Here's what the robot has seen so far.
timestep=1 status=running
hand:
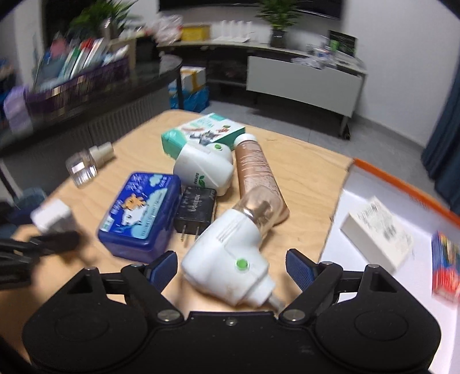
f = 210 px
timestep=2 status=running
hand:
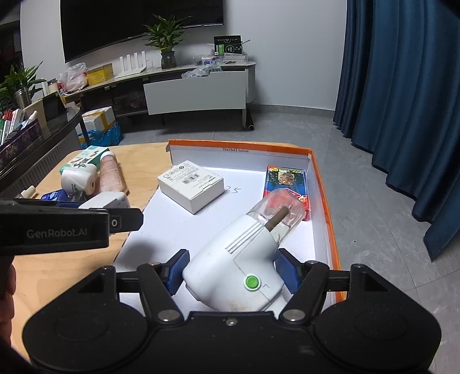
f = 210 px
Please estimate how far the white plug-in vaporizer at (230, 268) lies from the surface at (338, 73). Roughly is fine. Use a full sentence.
The distance from the white plug-in vaporizer at (230, 268) to the surface at (338, 73) is 179 cm.
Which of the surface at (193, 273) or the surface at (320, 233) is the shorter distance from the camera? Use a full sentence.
Of the surface at (193, 273) and the surface at (320, 233), the lower depth value goes to the surface at (193, 273).
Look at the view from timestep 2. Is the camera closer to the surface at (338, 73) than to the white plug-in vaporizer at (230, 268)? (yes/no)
No.
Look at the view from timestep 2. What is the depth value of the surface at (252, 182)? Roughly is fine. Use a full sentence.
The surface at (252, 182) lies at roughly 31 cm from the camera.
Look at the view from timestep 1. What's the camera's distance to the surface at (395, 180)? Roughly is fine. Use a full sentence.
The surface at (395, 180) appears at a camera distance of 20 cm.
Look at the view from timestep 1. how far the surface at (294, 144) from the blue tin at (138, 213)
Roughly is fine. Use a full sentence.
The distance from the surface at (294, 144) to the blue tin at (138, 213) is 25 cm.
